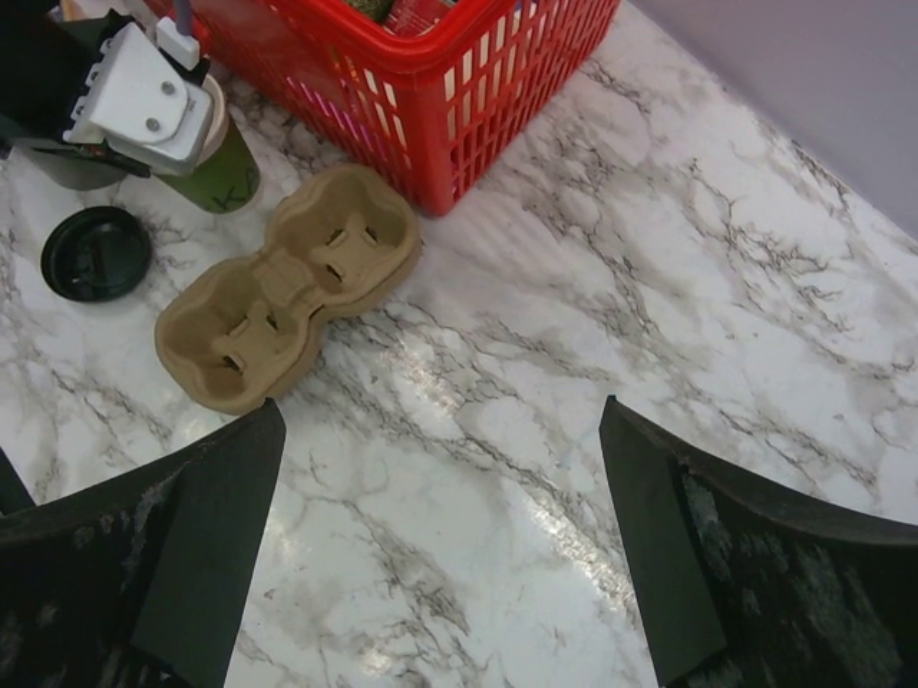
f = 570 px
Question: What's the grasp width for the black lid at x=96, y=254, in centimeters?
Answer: 9.2

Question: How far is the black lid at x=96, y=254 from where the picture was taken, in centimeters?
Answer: 50.4

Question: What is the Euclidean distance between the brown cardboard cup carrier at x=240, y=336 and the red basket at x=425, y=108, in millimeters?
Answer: 246

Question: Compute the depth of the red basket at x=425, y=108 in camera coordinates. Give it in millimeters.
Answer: 322

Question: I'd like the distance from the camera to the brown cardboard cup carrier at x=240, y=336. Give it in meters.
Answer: 0.457

